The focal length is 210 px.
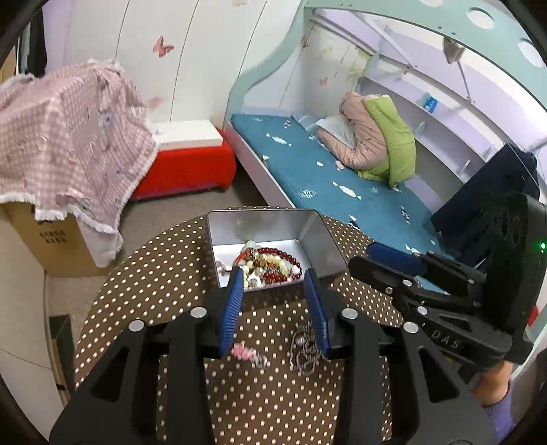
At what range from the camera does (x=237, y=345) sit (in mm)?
186

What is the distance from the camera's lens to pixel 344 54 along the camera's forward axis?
4.051ft

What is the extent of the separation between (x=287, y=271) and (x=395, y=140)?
123.1 centimetres

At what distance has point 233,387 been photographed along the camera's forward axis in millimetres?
156

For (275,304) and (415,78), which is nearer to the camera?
(275,304)

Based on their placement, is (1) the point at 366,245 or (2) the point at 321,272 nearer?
(2) the point at 321,272

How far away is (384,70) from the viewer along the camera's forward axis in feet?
4.310

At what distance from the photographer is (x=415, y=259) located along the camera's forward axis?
0.150 meters

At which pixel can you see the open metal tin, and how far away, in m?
(318, 236), 0.270 m

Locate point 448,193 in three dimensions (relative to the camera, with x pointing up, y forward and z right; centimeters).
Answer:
(19.8, 115.8, 130.3)

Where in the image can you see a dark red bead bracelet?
(284, 262)

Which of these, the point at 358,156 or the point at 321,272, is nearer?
the point at 321,272

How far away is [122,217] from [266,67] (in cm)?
129.5

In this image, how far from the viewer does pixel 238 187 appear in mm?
1466

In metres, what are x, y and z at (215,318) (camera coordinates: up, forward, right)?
(-0.040, 0.077, -0.024)

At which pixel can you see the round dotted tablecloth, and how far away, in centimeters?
(154, 274), 21.2 centimeters

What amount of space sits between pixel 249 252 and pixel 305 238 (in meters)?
0.087

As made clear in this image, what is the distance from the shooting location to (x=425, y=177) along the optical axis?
1296 mm

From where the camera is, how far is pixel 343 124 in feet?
4.146

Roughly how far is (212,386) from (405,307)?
18.4cm
